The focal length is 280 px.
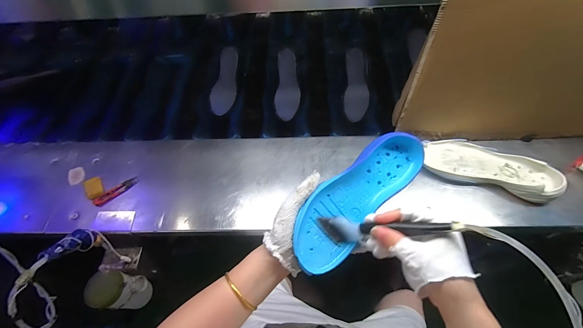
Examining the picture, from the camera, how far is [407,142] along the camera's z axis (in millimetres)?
392

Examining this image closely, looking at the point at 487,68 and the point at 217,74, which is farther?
the point at 217,74

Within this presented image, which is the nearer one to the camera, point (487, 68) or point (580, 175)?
point (487, 68)

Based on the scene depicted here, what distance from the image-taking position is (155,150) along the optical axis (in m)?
0.727

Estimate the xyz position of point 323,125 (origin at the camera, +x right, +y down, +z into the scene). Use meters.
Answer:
(0.092, -0.110, 0.801)

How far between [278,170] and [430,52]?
1.259 feet

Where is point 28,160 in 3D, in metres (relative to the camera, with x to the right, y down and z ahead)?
(-0.686, -0.010, 0.729)

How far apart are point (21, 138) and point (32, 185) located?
10.57 inches

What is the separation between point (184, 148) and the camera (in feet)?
2.342

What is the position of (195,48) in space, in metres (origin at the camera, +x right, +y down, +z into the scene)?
(-0.328, -0.394, 0.952)

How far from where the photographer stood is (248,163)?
675 millimetres

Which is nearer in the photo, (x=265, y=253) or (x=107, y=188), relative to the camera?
(x=265, y=253)

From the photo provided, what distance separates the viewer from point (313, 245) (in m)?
0.361

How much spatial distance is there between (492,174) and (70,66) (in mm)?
1296

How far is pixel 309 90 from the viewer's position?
0.860m

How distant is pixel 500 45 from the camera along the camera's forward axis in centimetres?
47.2

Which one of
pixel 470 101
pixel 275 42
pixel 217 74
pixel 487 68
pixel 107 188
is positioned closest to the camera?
pixel 487 68

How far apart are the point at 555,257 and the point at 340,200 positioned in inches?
26.81

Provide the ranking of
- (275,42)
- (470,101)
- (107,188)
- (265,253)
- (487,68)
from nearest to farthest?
(265,253) → (487,68) → (470,101) → (107,188) → (275,42)

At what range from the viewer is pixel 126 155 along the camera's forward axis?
0.722 metres

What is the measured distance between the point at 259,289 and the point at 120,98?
2.682ft

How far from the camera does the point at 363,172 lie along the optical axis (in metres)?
0.388

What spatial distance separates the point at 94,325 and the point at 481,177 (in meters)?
1.413
